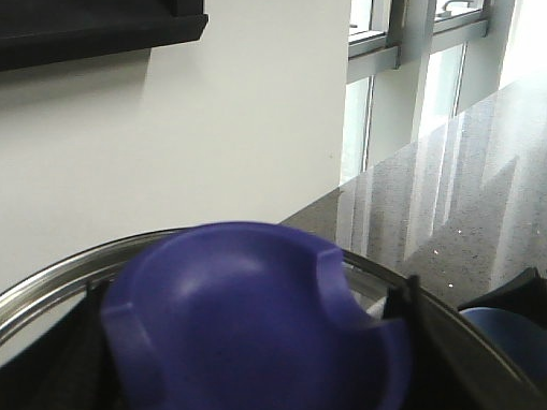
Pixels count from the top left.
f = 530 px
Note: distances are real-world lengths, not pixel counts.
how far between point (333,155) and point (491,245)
Somewhere around 26.8 centimetres.
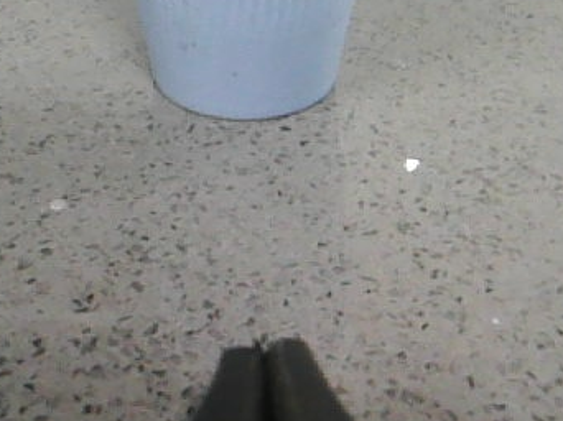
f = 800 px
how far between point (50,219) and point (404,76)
Somewhere around 11.9 centimetres.
